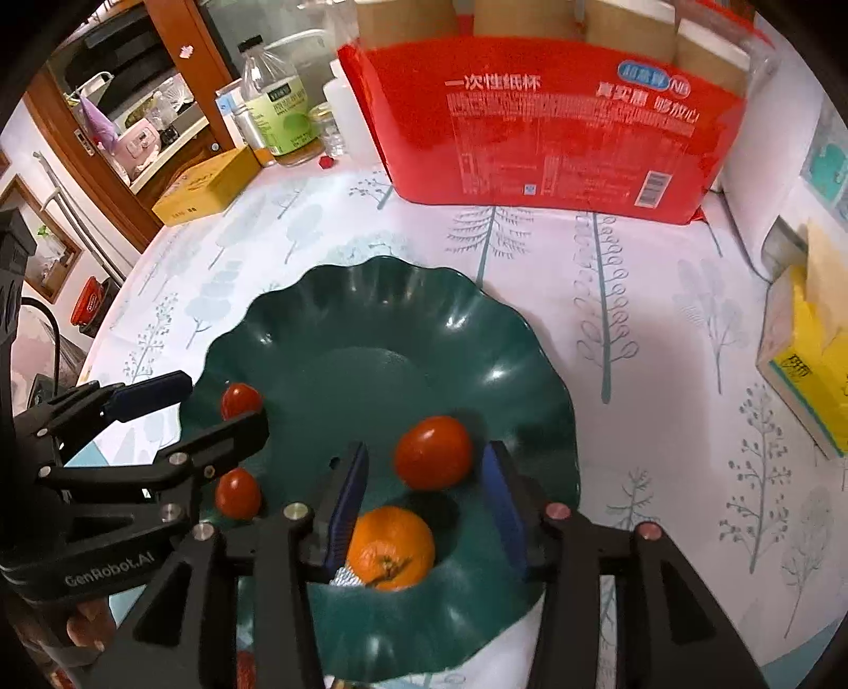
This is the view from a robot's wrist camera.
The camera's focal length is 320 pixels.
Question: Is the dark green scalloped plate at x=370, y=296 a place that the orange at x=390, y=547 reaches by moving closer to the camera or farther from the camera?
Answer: farther

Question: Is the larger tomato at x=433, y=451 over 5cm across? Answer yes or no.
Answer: no

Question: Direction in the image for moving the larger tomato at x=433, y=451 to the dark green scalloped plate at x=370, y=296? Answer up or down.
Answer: up

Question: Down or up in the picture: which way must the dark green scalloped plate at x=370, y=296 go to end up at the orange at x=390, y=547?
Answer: down

